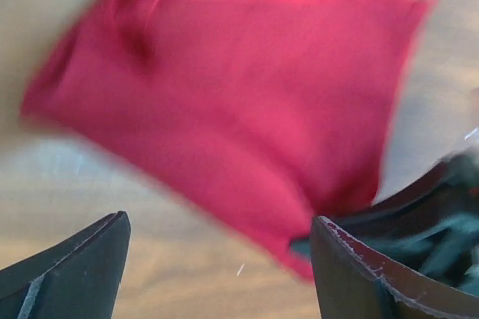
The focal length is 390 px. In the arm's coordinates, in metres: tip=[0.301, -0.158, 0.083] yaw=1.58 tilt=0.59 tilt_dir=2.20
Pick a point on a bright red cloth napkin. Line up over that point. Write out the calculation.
Bright red cloth napkin: pixel (247, 89)
Going straight down, the gripper lands at: (154, 143)
Error right in the picture ~ 0.055 m
Error up in the picture ~ 0.020 m
Picture right, in the arm's axes = (cos(yaw), sin(yaw)) = (cos(1.58), sin(1.58)) = (-0.009, 1.000)
Picture up, in the arm's axes = (-sin(yaw), cos(yaw)) = (-1.000, -0.009)
Move = error right * picture right + error up * picture up = 0.055 * (-0.009, 1.000) + 0.020 * (-1.000, -0.009) = (-0.020, 0.055) m
New position = tip + move = (0.301, -0.158) + (-0.020, 0.055) = (0.281, -0.103) m
Length of the move = sqrt((-0.020)**2 + 0.055**2) = 0.059 m
Lined up already (within 0.02 m)? 0.059 >= 0.02, so no
